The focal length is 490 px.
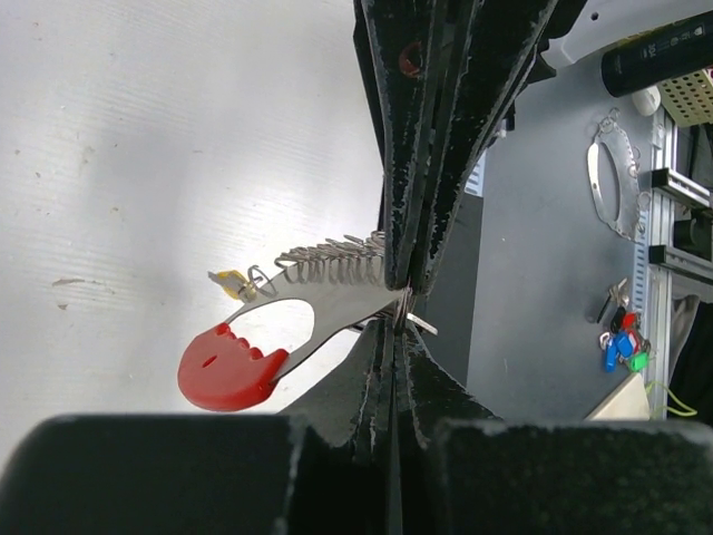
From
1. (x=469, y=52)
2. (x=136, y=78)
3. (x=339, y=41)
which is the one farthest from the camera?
(x=339, y=41)

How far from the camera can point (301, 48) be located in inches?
16.78

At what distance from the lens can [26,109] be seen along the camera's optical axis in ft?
1.070

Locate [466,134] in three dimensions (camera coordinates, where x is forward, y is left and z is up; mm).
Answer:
(97, -22, 27)

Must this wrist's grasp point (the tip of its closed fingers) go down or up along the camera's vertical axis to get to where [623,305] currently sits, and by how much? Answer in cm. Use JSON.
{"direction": "down", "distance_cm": 3.6}

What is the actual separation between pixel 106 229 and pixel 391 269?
0.290 m

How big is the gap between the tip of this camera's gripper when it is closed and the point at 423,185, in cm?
5.8

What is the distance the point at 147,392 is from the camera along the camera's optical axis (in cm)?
35.3

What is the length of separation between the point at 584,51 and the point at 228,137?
298 mm

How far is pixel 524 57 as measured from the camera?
89 millimetres

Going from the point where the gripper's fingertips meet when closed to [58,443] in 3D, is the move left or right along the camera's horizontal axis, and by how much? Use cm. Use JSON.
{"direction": "left", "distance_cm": 3.2}

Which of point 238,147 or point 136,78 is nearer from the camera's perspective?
point 136,78

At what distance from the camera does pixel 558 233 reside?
1.973ft

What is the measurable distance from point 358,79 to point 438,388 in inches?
16.36

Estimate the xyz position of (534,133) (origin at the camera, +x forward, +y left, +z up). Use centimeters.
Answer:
(58.5, -22.2, 16.7)

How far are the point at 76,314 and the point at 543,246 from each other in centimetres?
48.9

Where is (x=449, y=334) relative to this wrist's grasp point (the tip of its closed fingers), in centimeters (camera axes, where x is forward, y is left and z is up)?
(34.9, -8.5, -5.0)

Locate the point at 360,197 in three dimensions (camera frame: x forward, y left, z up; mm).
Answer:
(450, -5, 64)

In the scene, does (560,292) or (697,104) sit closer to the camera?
(560,292)

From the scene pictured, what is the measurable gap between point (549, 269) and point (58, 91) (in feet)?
1.707

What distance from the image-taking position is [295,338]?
1.345 ft

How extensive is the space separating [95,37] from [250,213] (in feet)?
0.514

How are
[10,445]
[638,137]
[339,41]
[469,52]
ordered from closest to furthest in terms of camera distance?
1. [469,52]
2. [10,445]
3. [339,41]
4. [638,137]

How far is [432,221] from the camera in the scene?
10.8 centimetres

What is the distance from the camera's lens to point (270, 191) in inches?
16.00

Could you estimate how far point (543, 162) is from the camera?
591 millimetres

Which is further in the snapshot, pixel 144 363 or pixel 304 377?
pixel 304 377
